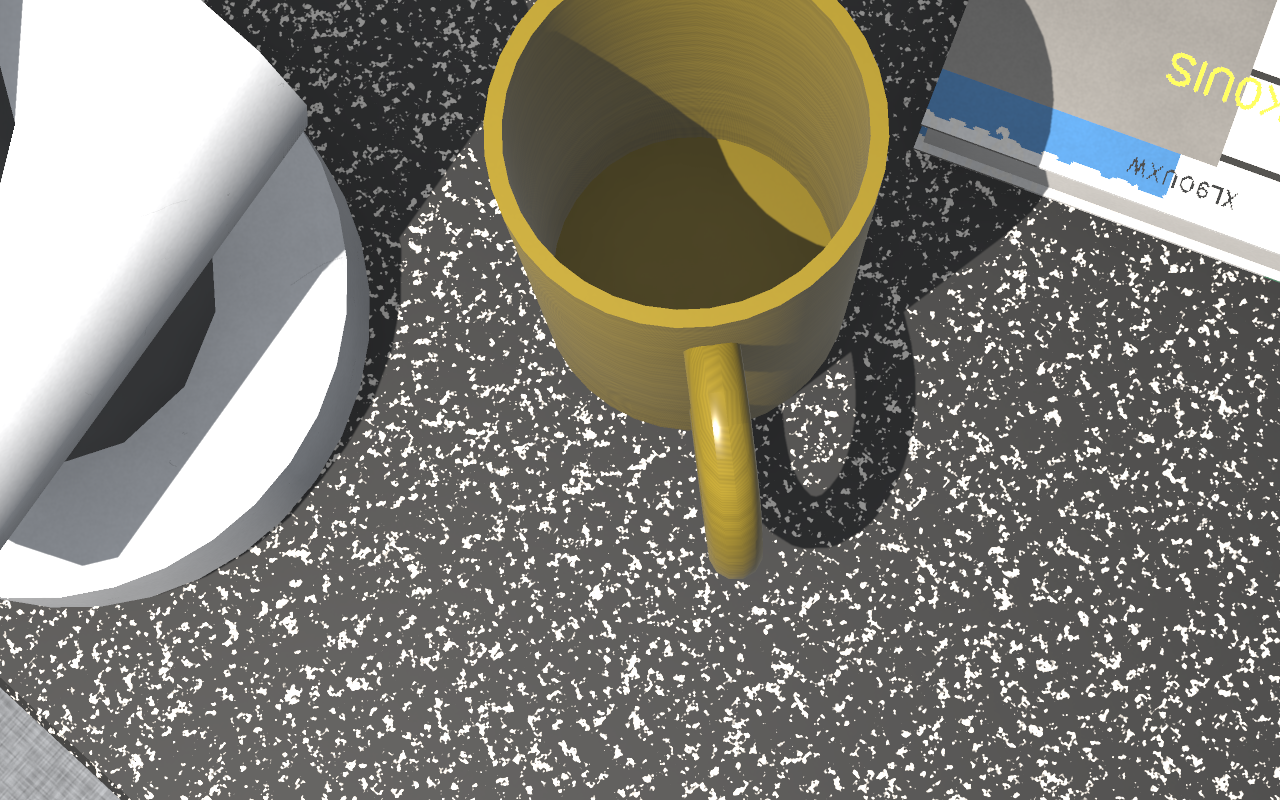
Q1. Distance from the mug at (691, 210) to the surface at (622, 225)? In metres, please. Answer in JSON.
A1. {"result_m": 0.015}

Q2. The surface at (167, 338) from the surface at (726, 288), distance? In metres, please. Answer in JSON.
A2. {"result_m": 0.119}

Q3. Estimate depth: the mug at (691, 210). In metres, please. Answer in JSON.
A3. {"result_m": 0.448}

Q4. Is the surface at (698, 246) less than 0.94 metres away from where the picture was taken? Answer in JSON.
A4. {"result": true}

